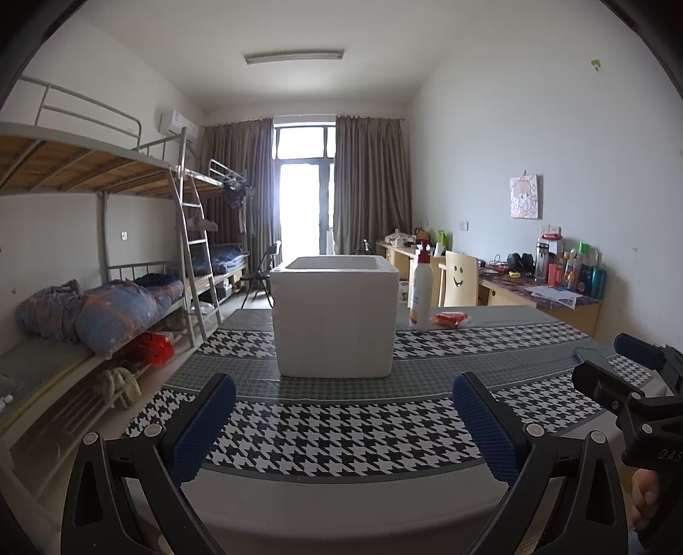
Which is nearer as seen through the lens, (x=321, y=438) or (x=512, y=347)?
(x=321, y=438)

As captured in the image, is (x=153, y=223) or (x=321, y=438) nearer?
(x=321, y=438)

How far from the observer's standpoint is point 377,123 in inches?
136.59

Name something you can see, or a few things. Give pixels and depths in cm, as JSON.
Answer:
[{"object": "white square foam box", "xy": [336, 316], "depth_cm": 35.0}, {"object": "black-and-white houndstooth tablecloth", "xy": [342, 431], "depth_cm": 26.8}]

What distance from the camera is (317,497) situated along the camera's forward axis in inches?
7.10

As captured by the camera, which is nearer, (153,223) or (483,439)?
(483,439)

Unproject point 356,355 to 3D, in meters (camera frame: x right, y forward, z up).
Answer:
(0.018, 0.366, -0.082)

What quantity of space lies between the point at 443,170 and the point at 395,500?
3.123m

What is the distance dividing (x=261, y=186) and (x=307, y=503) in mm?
4036

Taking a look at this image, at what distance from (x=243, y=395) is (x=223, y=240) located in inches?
155.56

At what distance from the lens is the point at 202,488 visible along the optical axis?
169 millimetres

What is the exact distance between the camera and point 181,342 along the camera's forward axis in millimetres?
2004

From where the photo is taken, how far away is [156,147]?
2.233 m

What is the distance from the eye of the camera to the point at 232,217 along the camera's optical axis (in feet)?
11.943

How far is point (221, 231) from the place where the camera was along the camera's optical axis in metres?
3.693

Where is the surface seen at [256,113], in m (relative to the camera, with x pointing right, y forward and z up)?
(-1.388, 3.266, 2.928)

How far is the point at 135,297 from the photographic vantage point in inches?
41.91

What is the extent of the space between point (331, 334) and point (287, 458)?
0.580 ft
